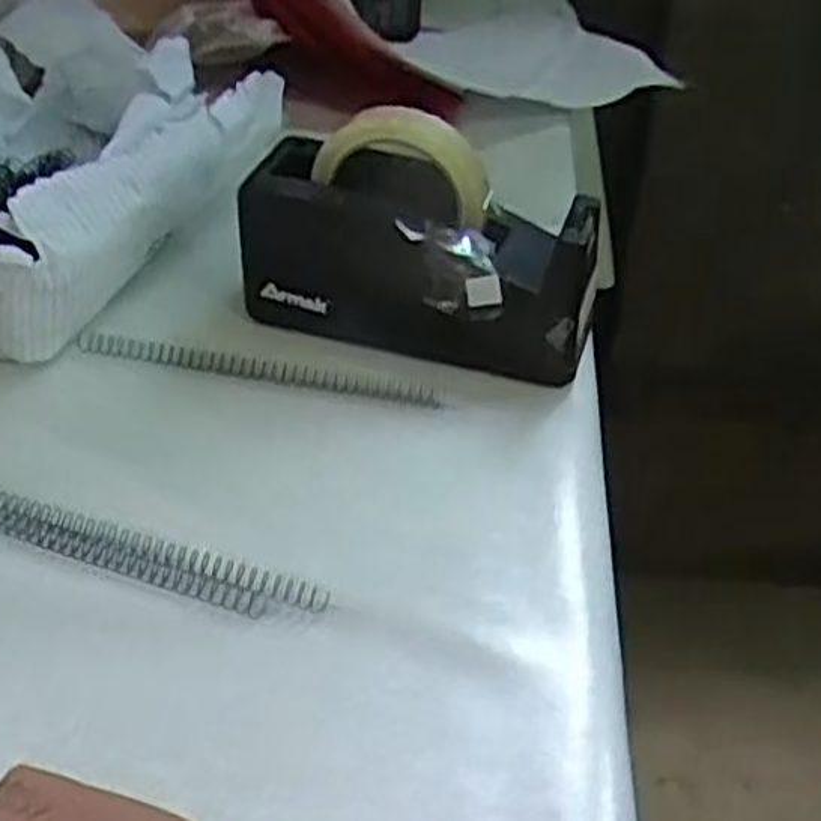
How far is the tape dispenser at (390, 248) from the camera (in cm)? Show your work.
Edge pixels: (236, 212), (597, 289)
Actual size ≈ 21.1 cm
Size in the image = √((597 - 236)² + (289 - 212)²) = 369 px
Focal length ≈ 1030 px
Distance = focal length × actual size / size in the image = 1030 × 21.1 / 369 = 58.9 cm
